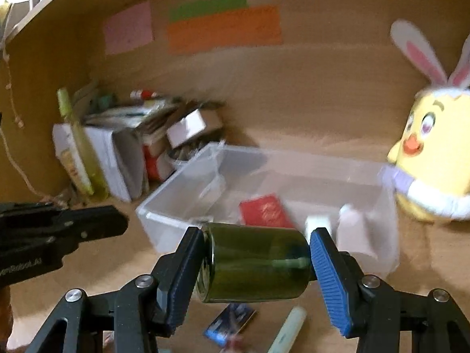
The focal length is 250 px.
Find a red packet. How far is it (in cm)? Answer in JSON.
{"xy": [264, 211], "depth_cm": 33.0}
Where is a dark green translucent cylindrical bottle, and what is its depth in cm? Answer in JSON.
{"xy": [249, 263], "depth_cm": 11.1}
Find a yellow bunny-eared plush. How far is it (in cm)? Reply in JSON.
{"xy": [443, 147], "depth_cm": 21.5}
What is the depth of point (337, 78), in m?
0.35
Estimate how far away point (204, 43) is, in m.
0.38
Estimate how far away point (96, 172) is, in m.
0.39
